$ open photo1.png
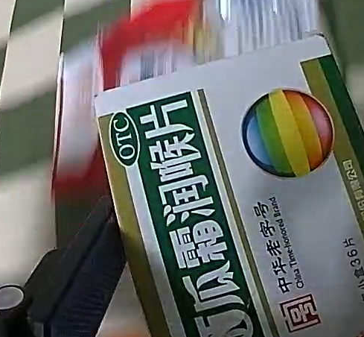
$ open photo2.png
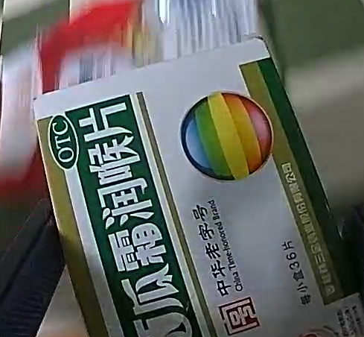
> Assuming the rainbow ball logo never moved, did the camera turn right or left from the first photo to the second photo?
Right.
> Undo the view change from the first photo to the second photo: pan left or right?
Left.
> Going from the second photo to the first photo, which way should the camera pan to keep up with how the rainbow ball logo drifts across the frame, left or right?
Right.
